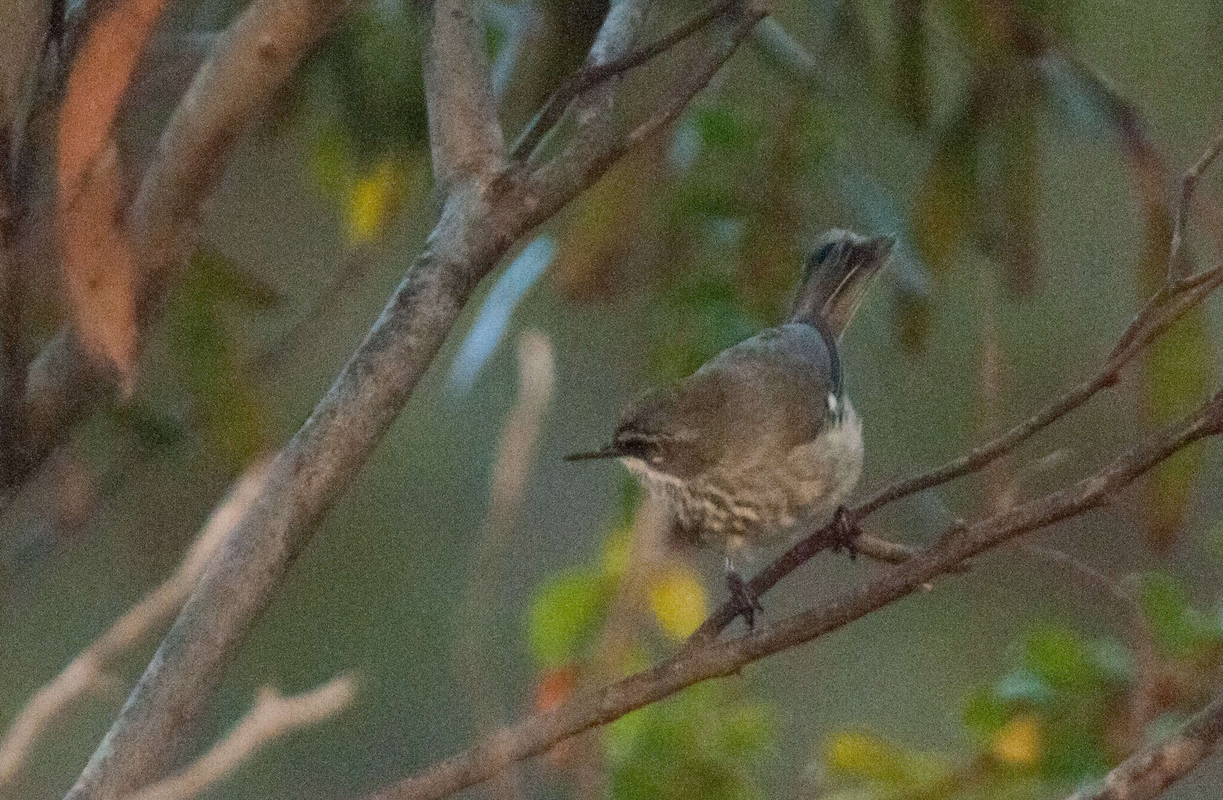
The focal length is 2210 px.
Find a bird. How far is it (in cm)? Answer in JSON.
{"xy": [761, 423], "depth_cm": 53.4}
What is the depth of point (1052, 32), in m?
0.517
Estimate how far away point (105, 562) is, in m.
0.668
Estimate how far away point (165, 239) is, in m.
0.441
